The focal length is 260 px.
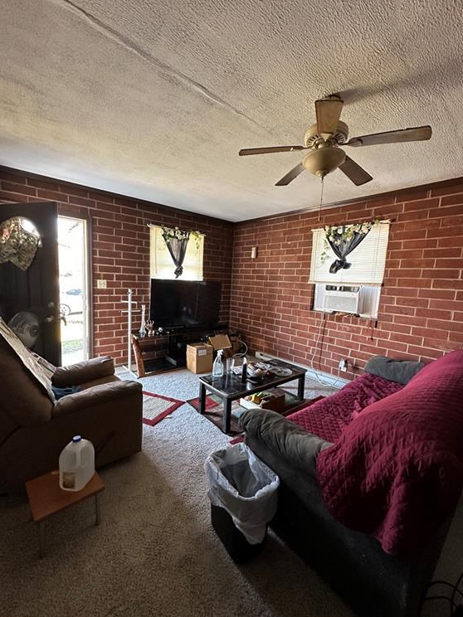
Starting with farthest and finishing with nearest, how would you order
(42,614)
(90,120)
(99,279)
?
(99,279) > (90,120) > (42,614)

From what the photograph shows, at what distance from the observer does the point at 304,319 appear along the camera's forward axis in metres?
3.78

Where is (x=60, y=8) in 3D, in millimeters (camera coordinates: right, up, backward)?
(-662, 1163, -1018)

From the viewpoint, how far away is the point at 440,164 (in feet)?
7.12

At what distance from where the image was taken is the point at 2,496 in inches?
61.6

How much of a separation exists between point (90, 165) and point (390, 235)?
3.21 metres

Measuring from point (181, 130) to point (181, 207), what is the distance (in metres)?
2.16

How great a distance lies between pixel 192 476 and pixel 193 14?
7.99 feet

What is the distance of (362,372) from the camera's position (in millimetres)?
3204

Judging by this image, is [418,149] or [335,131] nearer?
[335,131]

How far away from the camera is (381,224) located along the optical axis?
9.74ft

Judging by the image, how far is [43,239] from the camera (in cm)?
263

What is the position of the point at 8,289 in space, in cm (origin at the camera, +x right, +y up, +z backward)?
(-221, 19, -258)

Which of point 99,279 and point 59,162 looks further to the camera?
point 99,279

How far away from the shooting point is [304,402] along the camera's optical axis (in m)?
2.78

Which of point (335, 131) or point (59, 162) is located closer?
point (335, 131)

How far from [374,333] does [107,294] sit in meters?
3.42

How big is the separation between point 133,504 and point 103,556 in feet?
0.99

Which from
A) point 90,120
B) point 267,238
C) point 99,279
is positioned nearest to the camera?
point 90,120

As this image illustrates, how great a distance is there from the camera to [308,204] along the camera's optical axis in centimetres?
350

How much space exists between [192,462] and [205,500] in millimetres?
345

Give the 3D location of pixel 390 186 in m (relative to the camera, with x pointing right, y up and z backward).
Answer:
(1.65, 1.27, -2.72)

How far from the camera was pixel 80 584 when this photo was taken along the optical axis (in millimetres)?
1142
